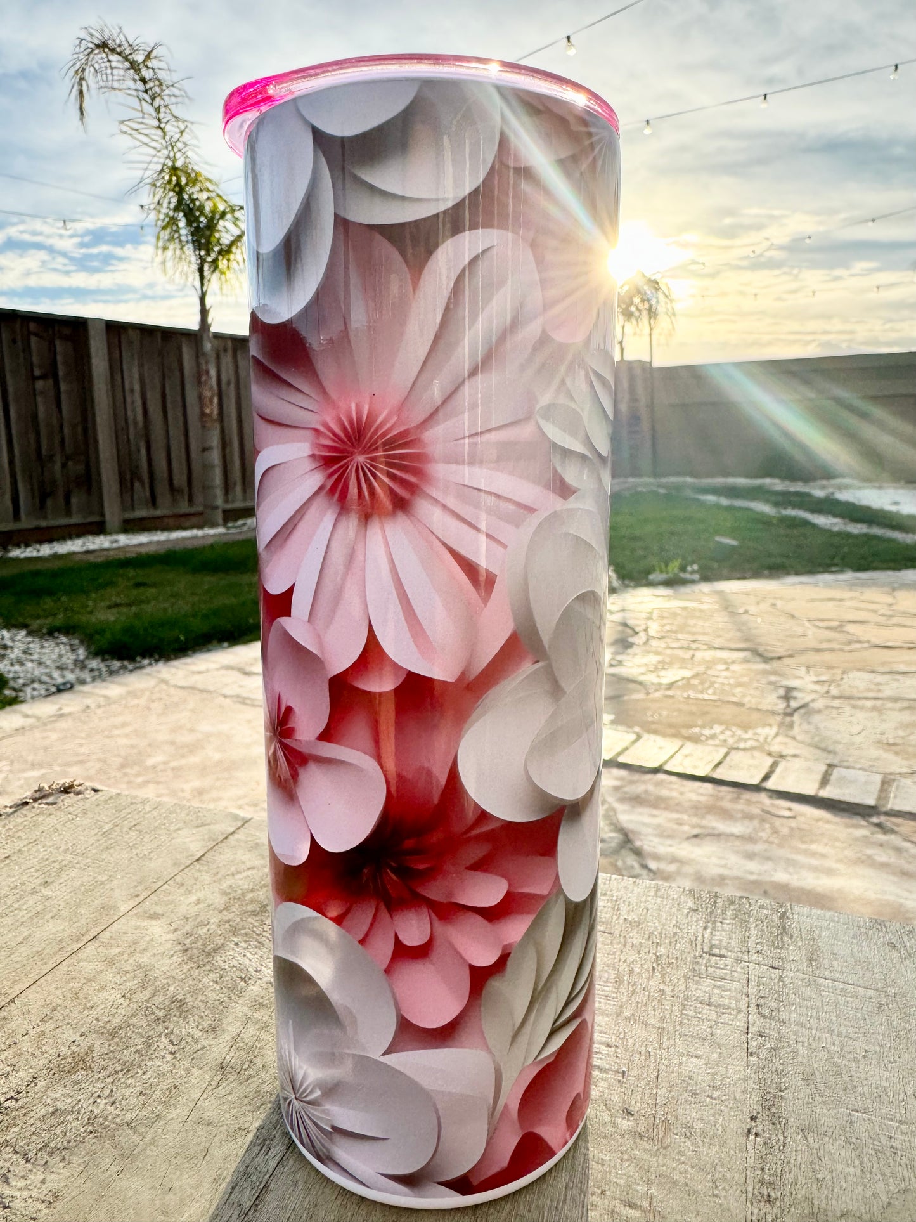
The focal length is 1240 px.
I'd like the real length of the pink lid, please. Answer in centimetres.
6.6
Okay, and how long is the floral print tumbler near (432, 604)? Answer in centimetres.
21.3
The floral print tumbler near (432, 604) — how wide is it in reality? Answer in centimetres.
6.2
What is the distance between the camera and the pink lid? Answer in centimetres.
21.3
